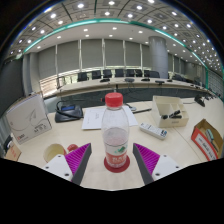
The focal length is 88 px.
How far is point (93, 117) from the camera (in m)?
0.502
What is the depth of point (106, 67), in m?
4.690
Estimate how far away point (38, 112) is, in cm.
33.8
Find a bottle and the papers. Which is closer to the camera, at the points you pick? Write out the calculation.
Bottle: pixel (115, 131), depth ≈ 16.7 cm
Papers: pixel (92, 117), depth ≈ 50.2 cm
Depths: 16.7 < 50.2
Answer: bottle
